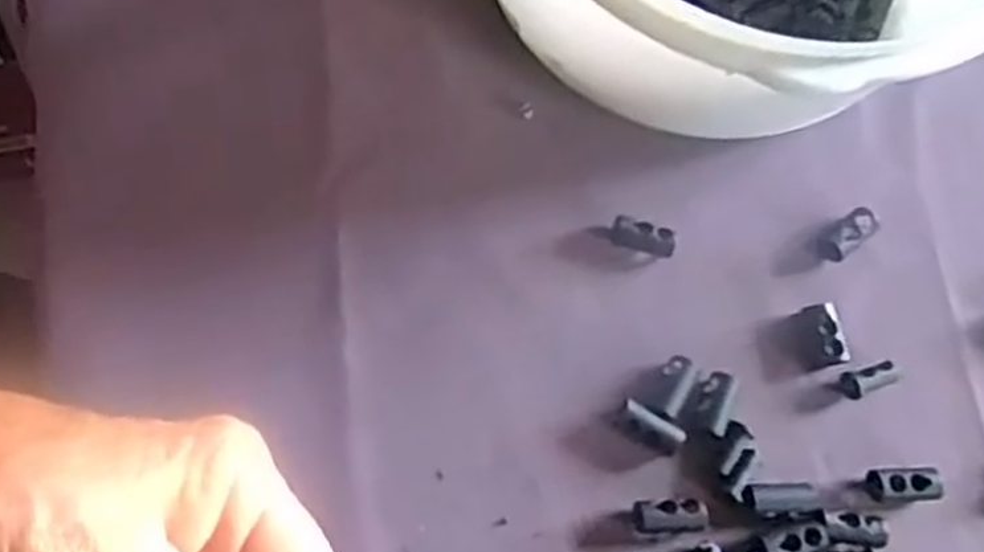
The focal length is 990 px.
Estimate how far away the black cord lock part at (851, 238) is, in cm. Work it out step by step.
Endpoints: (817, 256), (875, 215)
Real size: about 2.2 cm
Size in the image = sqrt((875 - 817)^2 + (256 - 215)^2) = 71 px
Depth = focal length * real size / size in the image = 990 * 2.2 / 71 = 30.7 cm
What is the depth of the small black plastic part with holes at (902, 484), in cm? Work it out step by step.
Endpoints: (862, 485), (943, 485)
Real size: about 2.3 cm
Size in the image = 943 - 862 = 81 px
Depth = focal length * real size / size in the image = 990 * 2.3 / 81 = 28.1 cm
